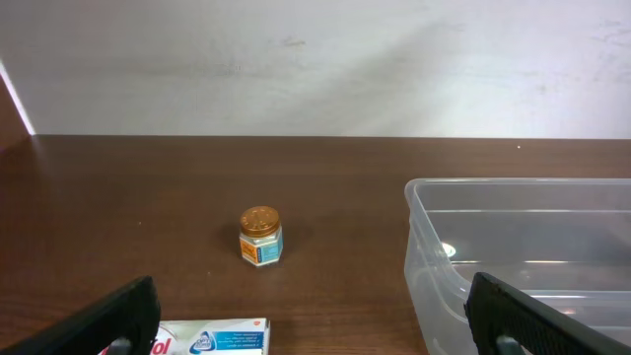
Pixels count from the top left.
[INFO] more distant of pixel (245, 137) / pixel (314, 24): pixel (245, 137)
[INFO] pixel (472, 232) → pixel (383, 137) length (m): 0.35
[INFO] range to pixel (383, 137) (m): 0.64
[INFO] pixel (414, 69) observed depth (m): 0.58
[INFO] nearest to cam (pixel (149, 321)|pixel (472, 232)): pixel (149, 321)
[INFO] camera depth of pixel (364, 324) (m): 0.28
